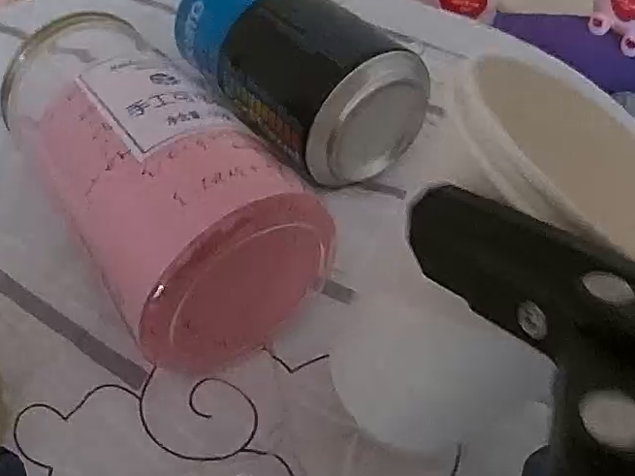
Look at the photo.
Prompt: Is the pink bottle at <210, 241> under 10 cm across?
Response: Yes

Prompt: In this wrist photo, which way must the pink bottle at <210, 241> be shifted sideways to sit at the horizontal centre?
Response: right

